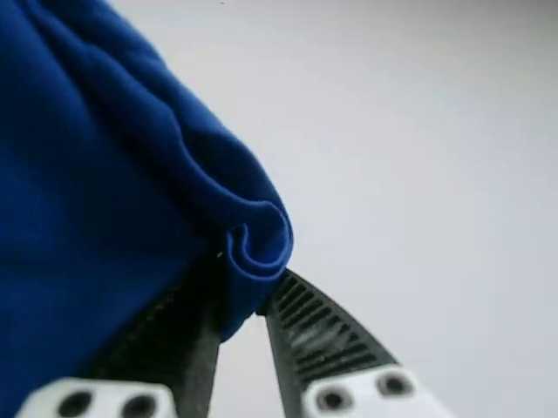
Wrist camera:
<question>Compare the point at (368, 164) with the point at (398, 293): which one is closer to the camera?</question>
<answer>The point at (398, 293) is nearer the lens.</answer>
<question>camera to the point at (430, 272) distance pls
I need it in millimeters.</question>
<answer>364 millimeters or so.</answer>
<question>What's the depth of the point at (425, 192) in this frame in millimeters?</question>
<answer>Close to 401 millimeters.</answer>
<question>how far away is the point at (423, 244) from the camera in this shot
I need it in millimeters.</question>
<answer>Approximately 371 millimeters.</answer>
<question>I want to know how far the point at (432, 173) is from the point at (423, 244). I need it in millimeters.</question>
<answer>Estimated: 83 millimeters.</answer>
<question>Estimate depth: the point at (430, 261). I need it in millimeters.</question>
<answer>Looks like 364 millimeters.</answer>
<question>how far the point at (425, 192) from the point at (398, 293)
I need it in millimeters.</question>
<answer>It comes to 112 millimeters.</answer>
